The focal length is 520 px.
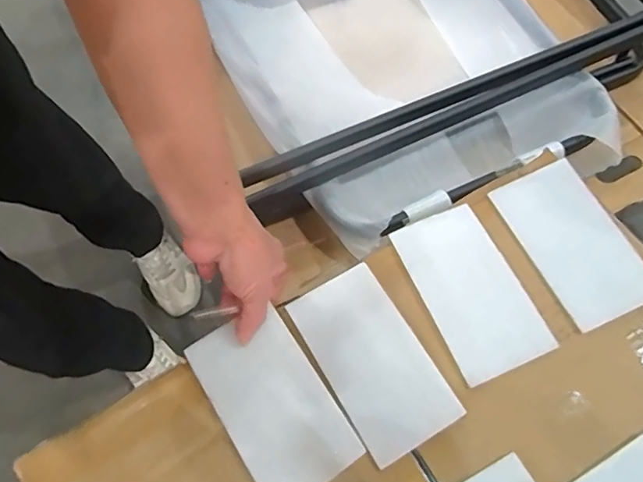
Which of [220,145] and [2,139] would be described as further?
[2,139]

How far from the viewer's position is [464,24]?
1.12 metres

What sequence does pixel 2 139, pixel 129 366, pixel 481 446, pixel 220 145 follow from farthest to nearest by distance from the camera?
pixel 129 366
pixel 2 139
pixel 481 446
pixel 220 145

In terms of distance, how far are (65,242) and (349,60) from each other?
0.74 meters

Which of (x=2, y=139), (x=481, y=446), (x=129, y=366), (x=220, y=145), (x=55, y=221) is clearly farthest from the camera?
(x=55, y=221)

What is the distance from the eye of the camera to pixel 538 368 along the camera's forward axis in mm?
413

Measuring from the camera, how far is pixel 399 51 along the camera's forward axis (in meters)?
1.12

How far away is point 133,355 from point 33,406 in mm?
281

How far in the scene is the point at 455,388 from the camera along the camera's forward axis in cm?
40.5

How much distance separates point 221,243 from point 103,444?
0.603 ft

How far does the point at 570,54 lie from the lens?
0.97 meters

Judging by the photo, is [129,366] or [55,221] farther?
[55,221]

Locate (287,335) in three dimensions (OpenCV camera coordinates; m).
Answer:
(-0.028, 0.077, 0.422)

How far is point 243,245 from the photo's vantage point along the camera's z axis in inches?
14.35

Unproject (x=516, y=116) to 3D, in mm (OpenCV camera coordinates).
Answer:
(367, -235, 964)

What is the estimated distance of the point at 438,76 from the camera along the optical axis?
3.524ft

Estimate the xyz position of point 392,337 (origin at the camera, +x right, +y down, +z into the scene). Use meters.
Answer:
(0.058, 0.078, 0.421)

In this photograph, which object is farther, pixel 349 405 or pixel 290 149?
pixel 290 149

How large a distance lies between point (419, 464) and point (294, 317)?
0.15 metres

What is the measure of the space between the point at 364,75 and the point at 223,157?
81.6 cm

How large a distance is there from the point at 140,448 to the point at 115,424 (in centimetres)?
2.8

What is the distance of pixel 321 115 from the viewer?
95.3 cm

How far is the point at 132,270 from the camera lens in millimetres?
1085
